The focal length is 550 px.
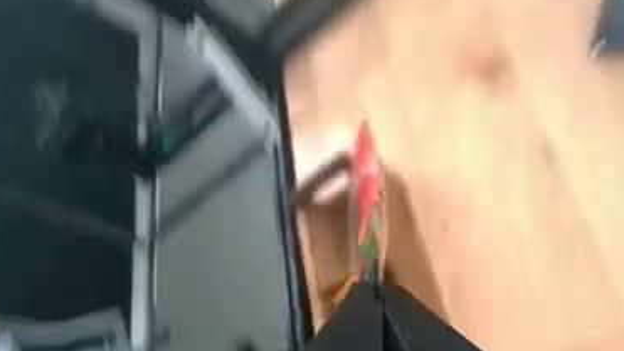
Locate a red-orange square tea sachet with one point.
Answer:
(367,212)

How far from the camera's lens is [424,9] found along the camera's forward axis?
1.648 ft

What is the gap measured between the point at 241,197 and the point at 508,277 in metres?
0.33

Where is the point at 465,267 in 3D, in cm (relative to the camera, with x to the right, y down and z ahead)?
(10.7, 6.5, 37.4)

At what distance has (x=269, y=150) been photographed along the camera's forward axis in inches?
23.37

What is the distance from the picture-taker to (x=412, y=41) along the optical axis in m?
0.50

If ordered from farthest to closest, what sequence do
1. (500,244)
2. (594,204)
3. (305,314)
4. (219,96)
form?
(219,96), (305,314), (500,244), (594,204)

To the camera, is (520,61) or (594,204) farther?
(520,61)

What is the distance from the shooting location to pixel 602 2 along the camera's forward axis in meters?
0.37

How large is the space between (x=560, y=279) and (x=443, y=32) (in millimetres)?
243

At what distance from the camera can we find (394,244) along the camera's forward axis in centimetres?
42.7

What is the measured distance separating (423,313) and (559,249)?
276mm

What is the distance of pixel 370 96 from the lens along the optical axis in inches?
20.23

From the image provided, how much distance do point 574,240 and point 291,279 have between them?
0.26m

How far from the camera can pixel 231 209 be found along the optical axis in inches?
24.10

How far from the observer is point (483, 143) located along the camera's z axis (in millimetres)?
402

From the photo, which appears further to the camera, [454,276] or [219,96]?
[219,96]

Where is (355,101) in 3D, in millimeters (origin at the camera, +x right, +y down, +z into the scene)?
(42, -69, 528)
